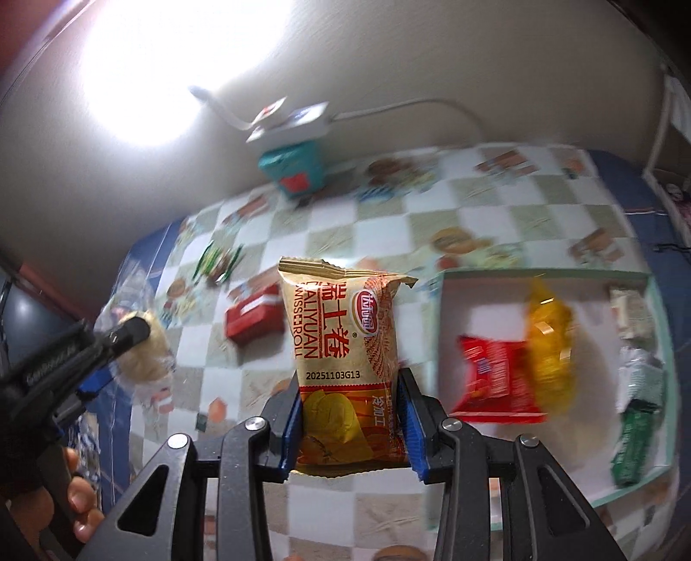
Depth-wise, which is further back, the surface at x=453, y=305 or the surface at x=375, y=419? Answer: The surface at x=453, y=305 is further.
Depth-wise, which is further back, the surface at x=485, y=274 or the surface at x=421, y=192? Answer: The surface at x=421, y=192 is further.
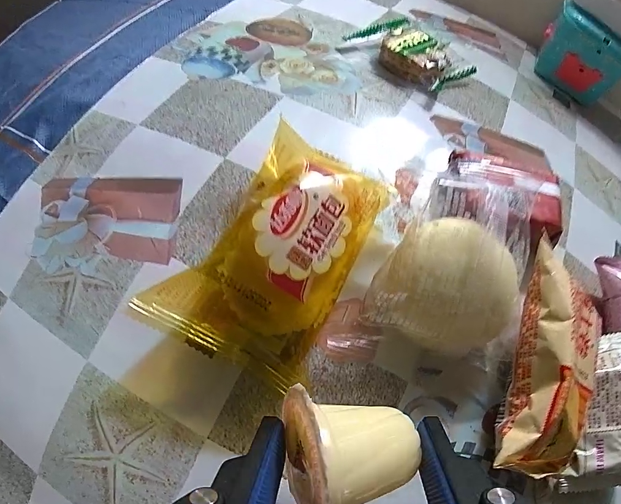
Depth-wise, which is further back, the surface at x=511, y=145 or the surface at x=138, y=338? Answer: The surface at x=511, y=145 is further.
Depth-wise, which is further back, the surface at x=65, y=353 or the surface at x=231, y=51? Answer: The surface at x=231, y=51 is further.
